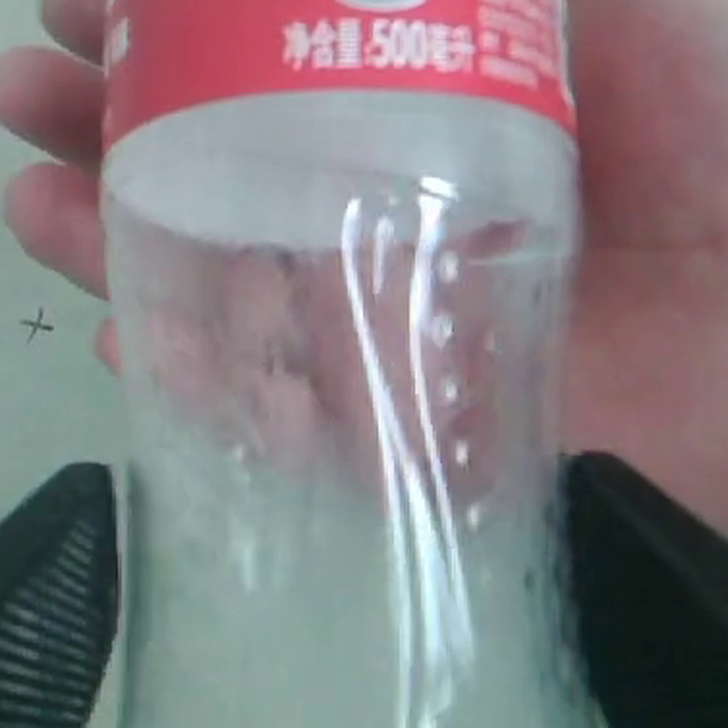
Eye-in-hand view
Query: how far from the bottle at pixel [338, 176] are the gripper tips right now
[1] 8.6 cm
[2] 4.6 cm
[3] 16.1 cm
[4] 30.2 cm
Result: 2
